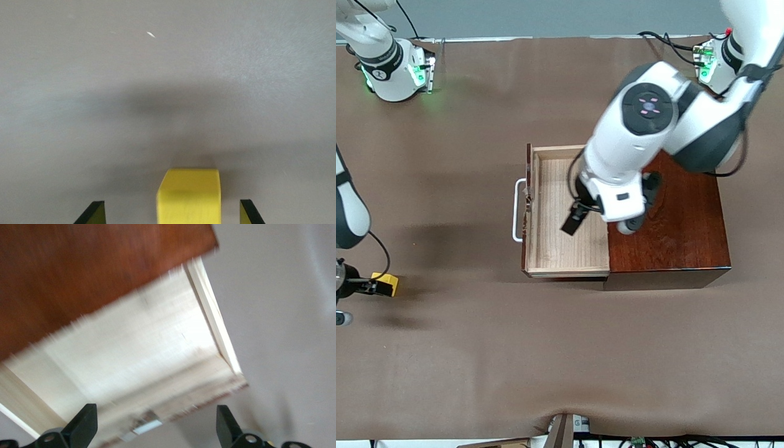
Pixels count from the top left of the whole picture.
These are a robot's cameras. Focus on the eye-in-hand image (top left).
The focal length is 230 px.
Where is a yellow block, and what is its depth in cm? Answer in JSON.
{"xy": [190, 209], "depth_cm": 17.6}
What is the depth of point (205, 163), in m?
0.226
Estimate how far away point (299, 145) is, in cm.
21.2
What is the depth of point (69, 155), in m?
0.242
